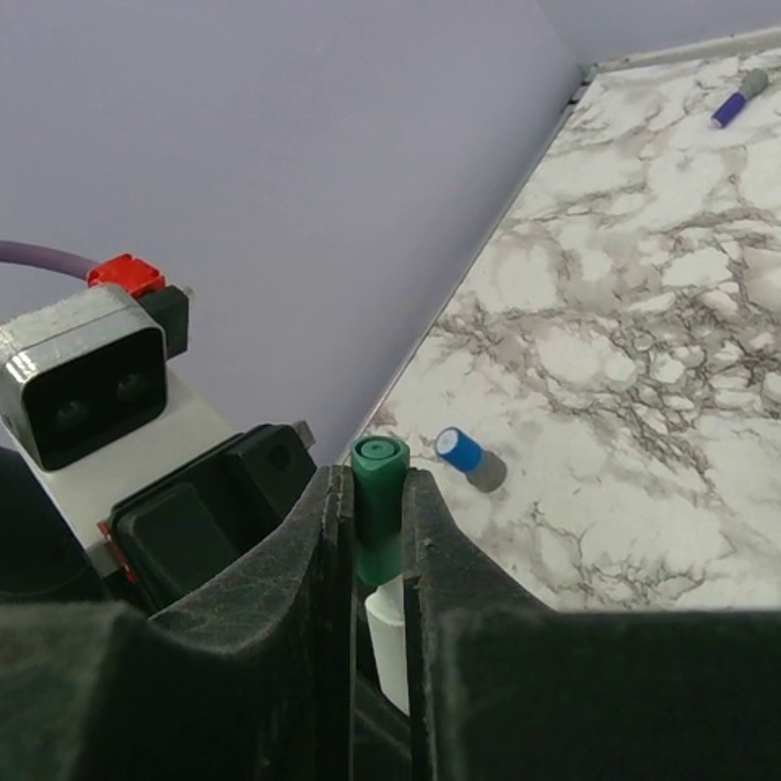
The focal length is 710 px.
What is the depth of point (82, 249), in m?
0.609
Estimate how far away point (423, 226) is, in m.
0.805
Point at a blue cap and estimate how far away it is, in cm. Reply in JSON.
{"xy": [458, 448], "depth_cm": 56.2}
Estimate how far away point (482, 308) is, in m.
0.732
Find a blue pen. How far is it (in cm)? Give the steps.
Location: (755, 82)
Edge pixels: (713, 124), (765, 72)
Size in pixels = √((765 - 713)² + (124 - 72)²) = 74 px
Real size ≈ 6.4 cm
Distance from the camera = focal length × real size / size in pixels = 710 × 6.4 / 74 = 61.4 cm
